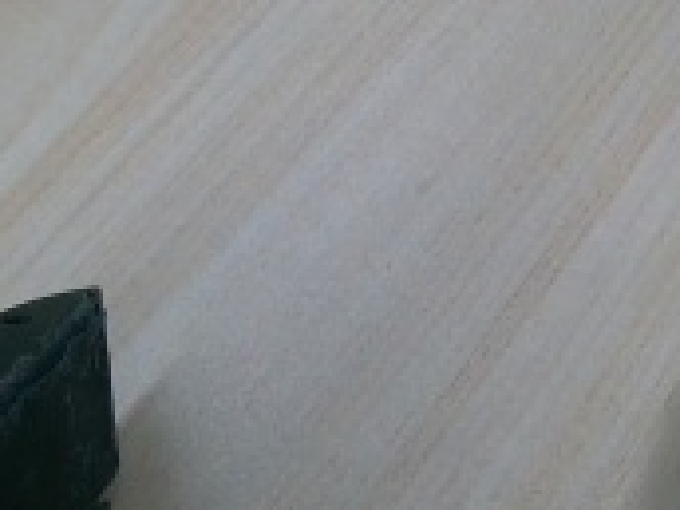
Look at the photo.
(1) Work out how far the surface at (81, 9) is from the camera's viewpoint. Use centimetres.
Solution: About 14 centimetres from the camera.
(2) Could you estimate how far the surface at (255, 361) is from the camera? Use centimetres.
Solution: Somewhere near 11 centimetres.
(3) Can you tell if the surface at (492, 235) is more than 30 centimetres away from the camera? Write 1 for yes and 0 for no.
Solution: 0
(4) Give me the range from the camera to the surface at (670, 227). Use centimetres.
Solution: 12 centimetres or so.
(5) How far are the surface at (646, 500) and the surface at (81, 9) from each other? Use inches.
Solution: 4 inches
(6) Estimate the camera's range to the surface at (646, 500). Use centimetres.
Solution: Roughly 10 centimetres from the viewpoint.
